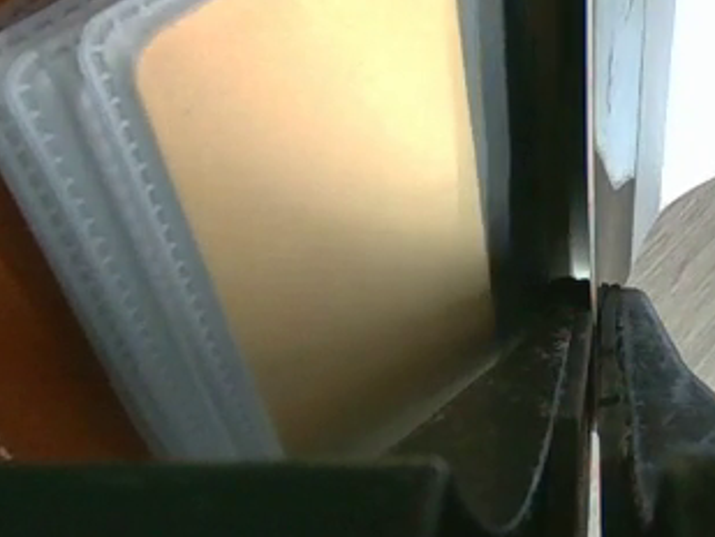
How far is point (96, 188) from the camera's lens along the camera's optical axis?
0.079 metres

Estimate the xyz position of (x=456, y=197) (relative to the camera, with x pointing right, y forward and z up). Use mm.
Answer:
(11, 112, 8)

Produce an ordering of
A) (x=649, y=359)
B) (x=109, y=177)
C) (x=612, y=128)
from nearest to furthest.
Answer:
(x=109, y=177)
(x=649, y=359)
(x=612, y=128)

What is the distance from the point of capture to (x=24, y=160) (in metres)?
0.076

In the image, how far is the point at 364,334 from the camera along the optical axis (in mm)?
108

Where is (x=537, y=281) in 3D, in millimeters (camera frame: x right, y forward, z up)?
(24, 133, -2)

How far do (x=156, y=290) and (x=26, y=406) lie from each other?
0.015 metres

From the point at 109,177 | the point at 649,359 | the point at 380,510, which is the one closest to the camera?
the point at 380,510

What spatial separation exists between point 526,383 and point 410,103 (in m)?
0.030

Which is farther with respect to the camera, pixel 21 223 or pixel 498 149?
pixel 498 149

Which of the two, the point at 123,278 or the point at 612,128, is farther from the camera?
the point at 612,128

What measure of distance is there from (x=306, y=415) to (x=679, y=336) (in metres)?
0.143

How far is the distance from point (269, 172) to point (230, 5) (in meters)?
0.016

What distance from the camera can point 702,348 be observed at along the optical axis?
0.800 ft

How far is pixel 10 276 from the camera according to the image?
85 millimetres

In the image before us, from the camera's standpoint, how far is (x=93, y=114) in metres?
0.075

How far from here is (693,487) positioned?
0.110 feet

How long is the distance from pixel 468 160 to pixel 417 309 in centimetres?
1.8

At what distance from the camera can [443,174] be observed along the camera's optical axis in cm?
10.8

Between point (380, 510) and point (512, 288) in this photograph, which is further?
point (512, 288)

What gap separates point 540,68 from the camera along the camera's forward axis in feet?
0.378

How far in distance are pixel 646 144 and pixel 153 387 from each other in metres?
0.080

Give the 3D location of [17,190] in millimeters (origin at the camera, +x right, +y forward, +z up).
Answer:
(-23, 78, 6)
